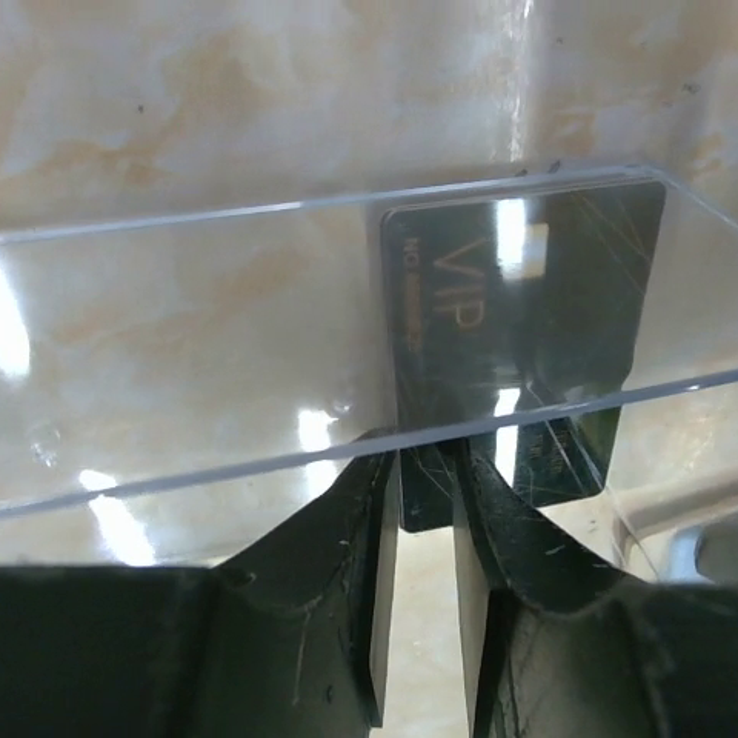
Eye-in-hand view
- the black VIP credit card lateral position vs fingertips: 0.8in right.
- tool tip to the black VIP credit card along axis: 0.8in.
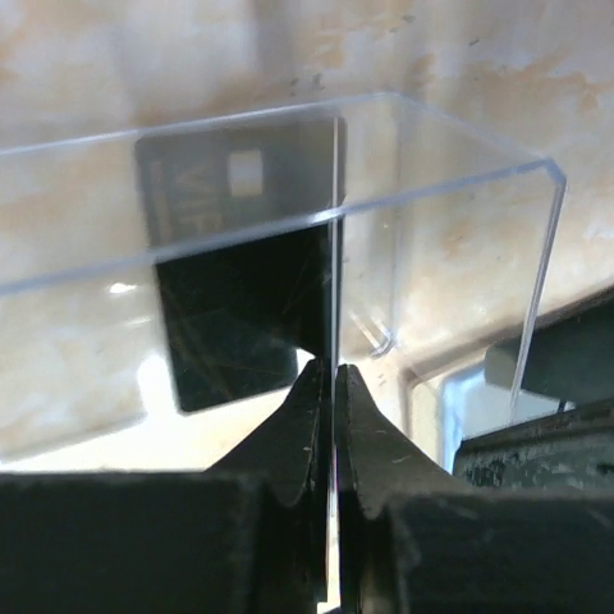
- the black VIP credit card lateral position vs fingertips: 1.0in left.
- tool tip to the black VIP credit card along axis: 1.5in.
